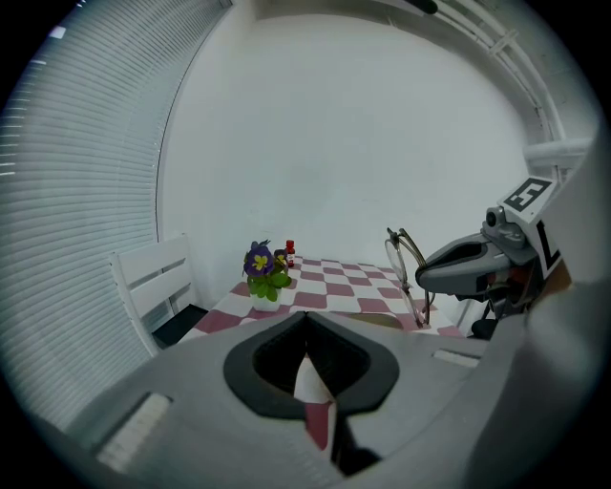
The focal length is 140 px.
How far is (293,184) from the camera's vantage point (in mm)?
634

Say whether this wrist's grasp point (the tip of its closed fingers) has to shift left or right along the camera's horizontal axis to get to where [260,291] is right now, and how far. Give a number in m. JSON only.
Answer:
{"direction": "left", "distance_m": 0.087}

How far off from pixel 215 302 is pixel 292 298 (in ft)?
2.467

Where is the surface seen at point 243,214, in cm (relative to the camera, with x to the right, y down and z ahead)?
(-30.2, -15.0, 68.3)

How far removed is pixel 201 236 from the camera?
2.357 feet

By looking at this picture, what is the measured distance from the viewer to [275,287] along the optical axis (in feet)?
0.829

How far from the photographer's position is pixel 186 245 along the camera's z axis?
570 mm

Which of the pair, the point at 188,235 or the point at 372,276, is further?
the point at 188,235

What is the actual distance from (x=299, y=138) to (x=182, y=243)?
72.3cm

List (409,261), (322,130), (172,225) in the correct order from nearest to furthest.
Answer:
(172,225)
(322,130)
(409,261)

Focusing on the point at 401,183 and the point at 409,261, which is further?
the point at 409,261

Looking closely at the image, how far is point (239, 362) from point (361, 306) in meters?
0.365

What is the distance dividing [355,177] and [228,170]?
0.622 m

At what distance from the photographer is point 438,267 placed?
0.125 meters

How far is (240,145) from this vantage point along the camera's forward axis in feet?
1.982

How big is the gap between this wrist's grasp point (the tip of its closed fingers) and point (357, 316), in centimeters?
24.7

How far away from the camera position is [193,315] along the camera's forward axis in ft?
1.714

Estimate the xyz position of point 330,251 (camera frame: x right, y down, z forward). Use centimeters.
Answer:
(12.7, 3.5, 68.5)

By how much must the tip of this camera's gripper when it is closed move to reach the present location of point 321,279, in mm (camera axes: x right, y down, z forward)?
(50, 67, 375)

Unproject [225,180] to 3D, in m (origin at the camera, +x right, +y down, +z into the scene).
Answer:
(-0.402, -0.324, 0.650)

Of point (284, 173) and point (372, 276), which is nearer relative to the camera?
point (372, 276)

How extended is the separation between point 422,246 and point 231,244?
101.6 cm

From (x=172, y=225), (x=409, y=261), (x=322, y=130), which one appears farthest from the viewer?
(x=409, y=261)

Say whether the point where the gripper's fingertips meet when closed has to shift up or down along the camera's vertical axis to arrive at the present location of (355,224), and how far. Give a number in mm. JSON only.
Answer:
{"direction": "up", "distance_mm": 144}

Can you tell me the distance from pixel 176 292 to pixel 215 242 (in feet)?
1.085

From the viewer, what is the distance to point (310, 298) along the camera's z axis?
37.0 centimetres

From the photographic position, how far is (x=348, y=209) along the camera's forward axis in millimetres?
638
